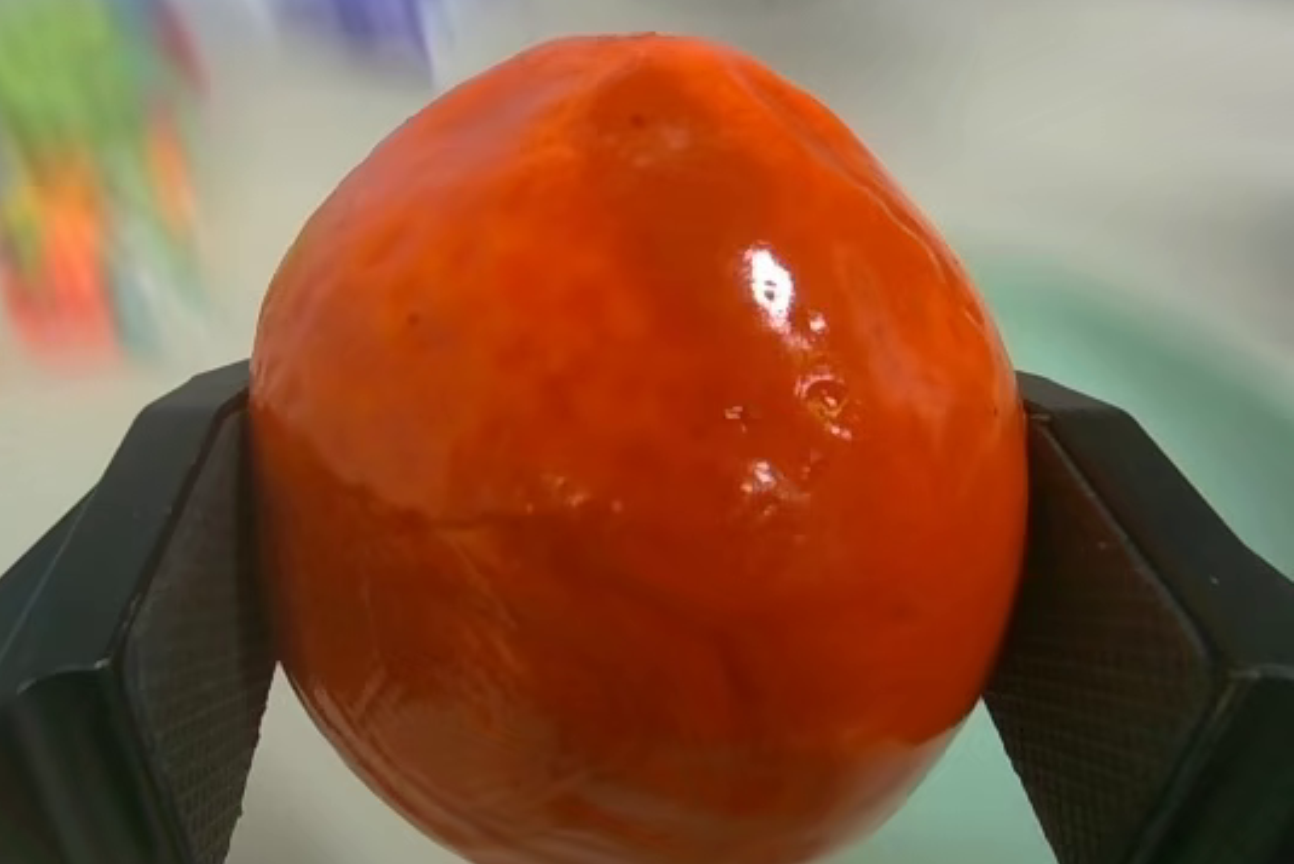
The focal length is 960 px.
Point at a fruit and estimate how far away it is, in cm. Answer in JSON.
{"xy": [642, 463], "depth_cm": 6.0}
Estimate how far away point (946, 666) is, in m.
0.068
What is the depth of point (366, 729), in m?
0.073
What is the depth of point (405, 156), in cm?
7.8
